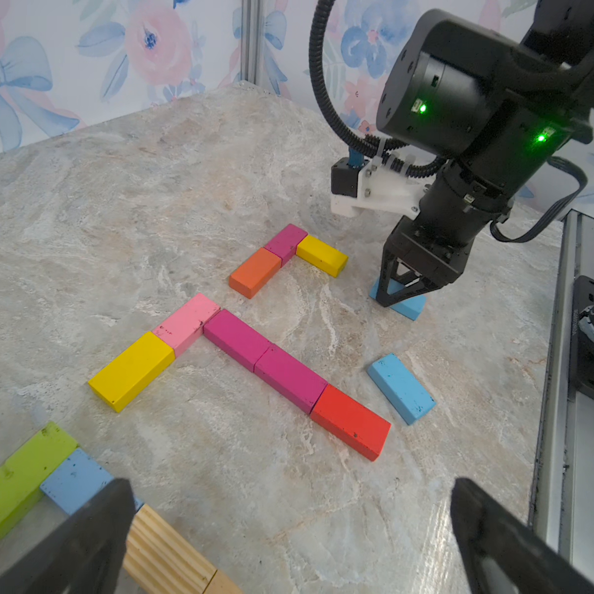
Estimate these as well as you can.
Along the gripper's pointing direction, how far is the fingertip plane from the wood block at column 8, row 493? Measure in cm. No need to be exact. The axial distance from the jaws to the wood block at column 8, row 493 is 7 centimeters.
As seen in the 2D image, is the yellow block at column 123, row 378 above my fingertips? Yep.
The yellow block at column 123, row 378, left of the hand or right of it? Relative to my fingers, the yellow block at column 123, row 378 is on my left.
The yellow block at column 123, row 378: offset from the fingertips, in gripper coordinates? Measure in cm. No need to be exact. The fingertips will meet the yellow block at column 123, row 378 after a gripper-frame move of 13 centimeters left, 8 centimeters down and 15 centimeters forward.
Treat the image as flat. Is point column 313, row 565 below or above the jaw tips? In the image, point column 313, row 565 is below the jaw tips.
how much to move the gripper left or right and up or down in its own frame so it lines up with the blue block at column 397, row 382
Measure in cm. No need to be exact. The sideways and vertical offset from the gripper's axis to the blue block at column 397, row 382 is 9 centimeters right and 11 centimeters down.
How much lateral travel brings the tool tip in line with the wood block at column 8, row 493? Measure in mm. The left/right gap between the gripper fingers and the wood block at column 8, row 493 measures 178 millimeters left.
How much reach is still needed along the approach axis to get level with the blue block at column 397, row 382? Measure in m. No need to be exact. The along-axis distance from the fingertips to the blue block at column 397, row 382 works out to 0.17 meters.
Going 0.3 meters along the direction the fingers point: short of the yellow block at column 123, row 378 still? nope
